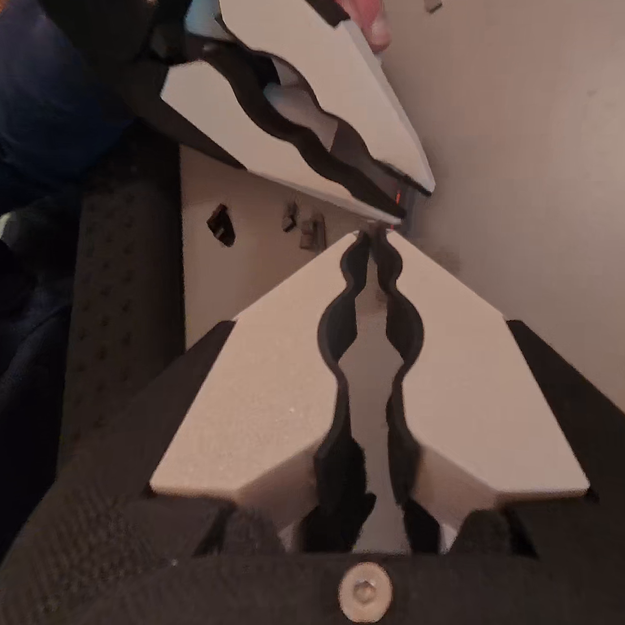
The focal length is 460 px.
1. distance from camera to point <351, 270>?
11.7 centimetres
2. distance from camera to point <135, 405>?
8.1 centimetres
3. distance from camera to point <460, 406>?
7.5 centimetres
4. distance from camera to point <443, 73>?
21.5 centimetres
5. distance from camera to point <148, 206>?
32.5 centimetres
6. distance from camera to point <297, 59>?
14.7 centimetres
